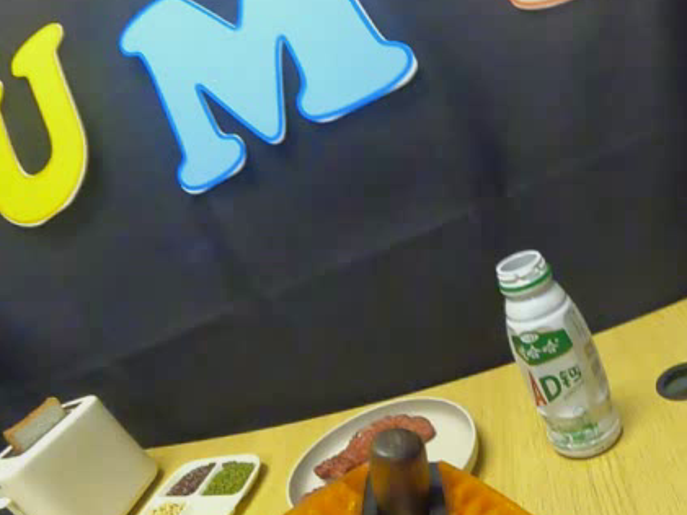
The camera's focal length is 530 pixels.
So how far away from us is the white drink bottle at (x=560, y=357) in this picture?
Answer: Looks like 332 millimeters.
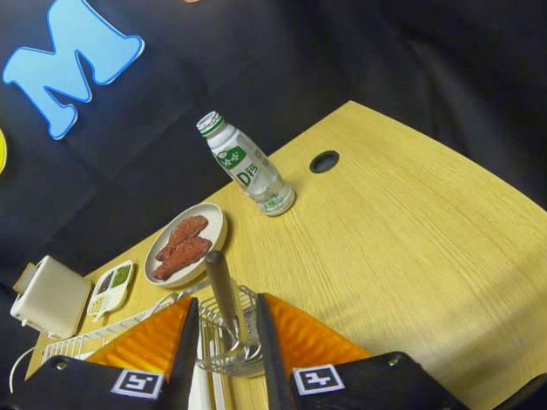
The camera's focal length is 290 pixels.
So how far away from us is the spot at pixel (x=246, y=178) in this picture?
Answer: Looks like 375 millimeters.
